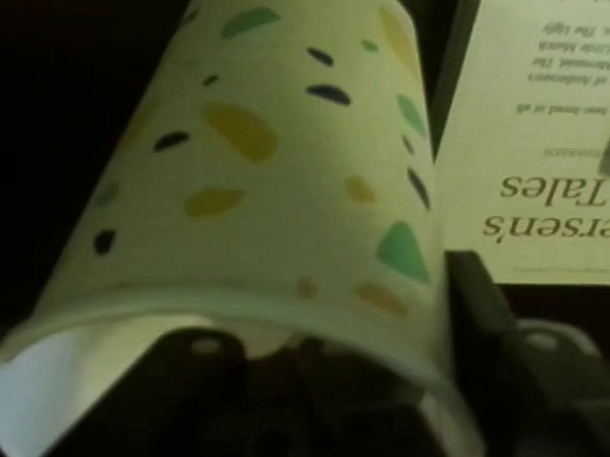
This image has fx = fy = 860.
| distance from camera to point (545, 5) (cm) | 24 |
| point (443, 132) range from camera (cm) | 27 |
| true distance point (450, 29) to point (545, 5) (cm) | 3 |
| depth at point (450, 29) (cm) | 26 |
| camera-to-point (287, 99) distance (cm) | 16 |
